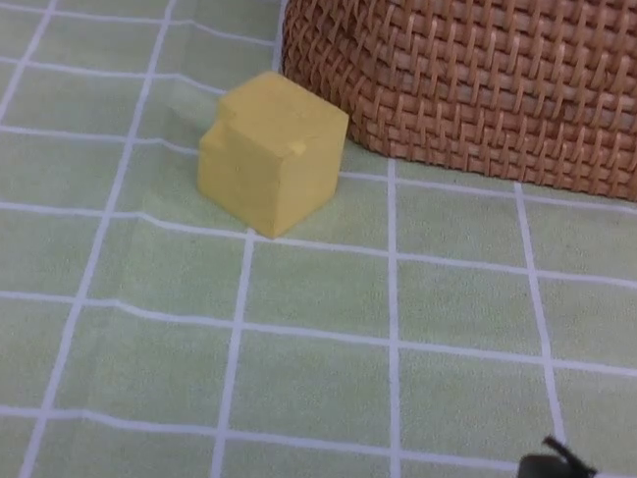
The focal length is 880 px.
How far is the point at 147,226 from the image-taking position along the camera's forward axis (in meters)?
0.294

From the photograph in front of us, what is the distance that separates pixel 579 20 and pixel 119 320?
173 millimetres

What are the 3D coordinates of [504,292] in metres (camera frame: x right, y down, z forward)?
(0.062, 0.018, 0.295)

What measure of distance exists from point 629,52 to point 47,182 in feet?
0.649

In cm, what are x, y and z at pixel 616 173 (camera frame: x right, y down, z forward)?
(10.9, -2.4, 32.7)

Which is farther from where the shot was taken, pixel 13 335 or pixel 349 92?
pixel 349 92

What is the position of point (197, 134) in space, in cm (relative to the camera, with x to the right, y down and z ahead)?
(-4.5, -3.8, 33.0)

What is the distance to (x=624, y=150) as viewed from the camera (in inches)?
12.61

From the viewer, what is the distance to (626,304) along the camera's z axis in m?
0.299

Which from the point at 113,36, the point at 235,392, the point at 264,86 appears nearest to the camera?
the point at 235,392

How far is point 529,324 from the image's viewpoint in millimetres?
286

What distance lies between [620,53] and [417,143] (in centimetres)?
7.5

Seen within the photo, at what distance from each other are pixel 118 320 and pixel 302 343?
0.182 feet

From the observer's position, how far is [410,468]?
23.9 centimetres

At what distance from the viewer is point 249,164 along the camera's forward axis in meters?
0.286

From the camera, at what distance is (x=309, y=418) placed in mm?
247

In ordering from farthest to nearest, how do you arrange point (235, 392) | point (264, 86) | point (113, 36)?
1. point (113, 36)
2. point (264, 86)
3. point (235, 392)

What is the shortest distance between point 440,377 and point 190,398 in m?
0.075

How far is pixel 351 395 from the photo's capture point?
0.835ft

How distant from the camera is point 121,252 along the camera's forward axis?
0.283m

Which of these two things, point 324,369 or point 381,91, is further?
point 381,91

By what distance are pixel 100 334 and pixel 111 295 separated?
0.015 m
